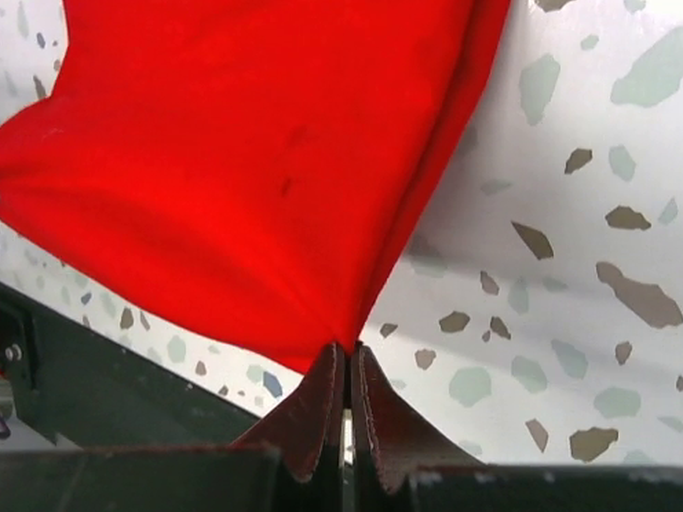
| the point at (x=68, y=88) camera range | 30.6 cm |
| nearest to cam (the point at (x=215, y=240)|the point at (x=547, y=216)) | the point at (x=547, y=216) |
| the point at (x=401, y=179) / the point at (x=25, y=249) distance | 34.6 cm |
